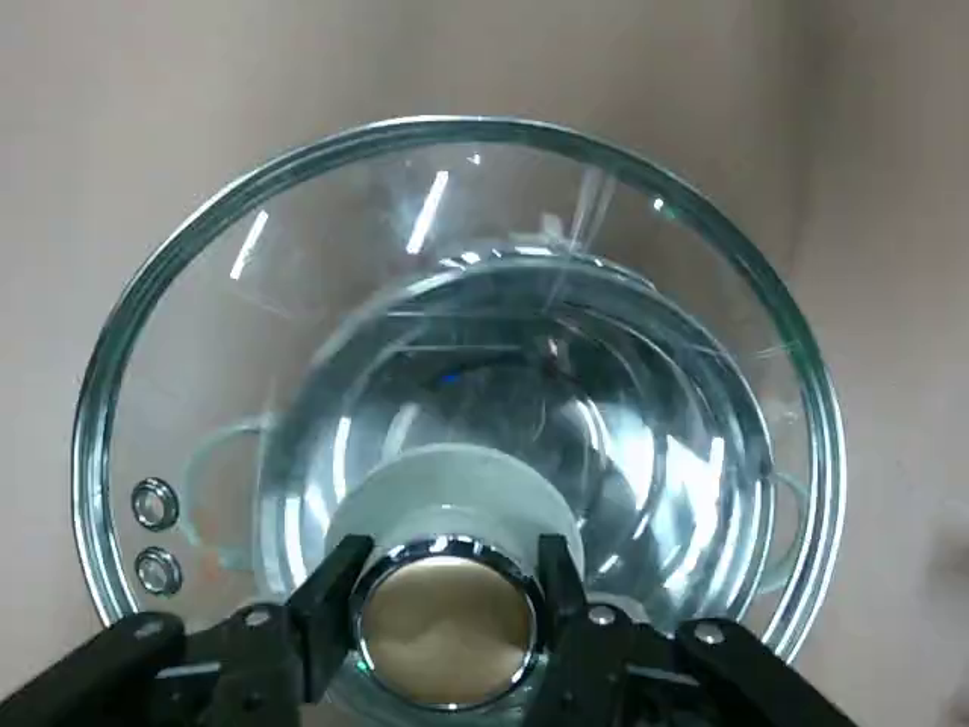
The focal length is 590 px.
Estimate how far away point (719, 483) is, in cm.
20.7
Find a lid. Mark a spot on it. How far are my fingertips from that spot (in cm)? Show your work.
Where the fingertips would meet: pixel (456, 562), depth ≈ 15.6 cm
Lid: pixel (506, 287), depth ≈ 22.4 cm
Ahead = object depth − fingertip depth = 22.4 − 15.6 = 6.8 cm
Right of the fingertips ≈ 1.6 cm
Down from the fingertips ≈ -8.3 cm
Total distance = √(ahead² + right² + down²) = √(6.8² + 1.6² + (-8.3)²) = 10.8 cm
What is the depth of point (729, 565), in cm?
20.2
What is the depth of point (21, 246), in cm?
33.4
